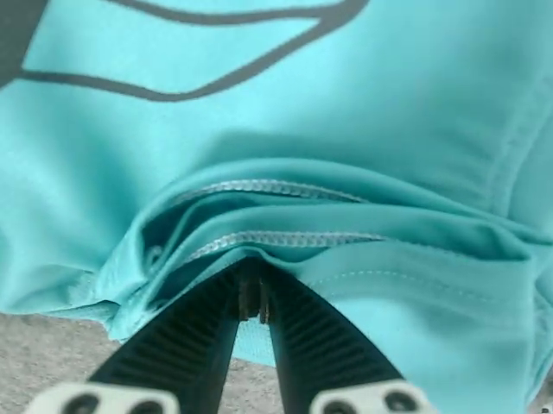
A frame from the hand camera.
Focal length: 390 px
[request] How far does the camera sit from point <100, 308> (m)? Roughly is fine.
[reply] 0.14
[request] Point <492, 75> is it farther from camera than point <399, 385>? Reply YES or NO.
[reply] YES
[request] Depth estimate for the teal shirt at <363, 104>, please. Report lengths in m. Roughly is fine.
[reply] 0.10
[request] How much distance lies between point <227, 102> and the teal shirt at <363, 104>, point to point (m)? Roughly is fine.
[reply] 0.04
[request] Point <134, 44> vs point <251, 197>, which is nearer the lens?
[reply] point <134, 44>
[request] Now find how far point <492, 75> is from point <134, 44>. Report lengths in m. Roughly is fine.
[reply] 0.09
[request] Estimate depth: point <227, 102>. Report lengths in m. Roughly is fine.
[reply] 0.10
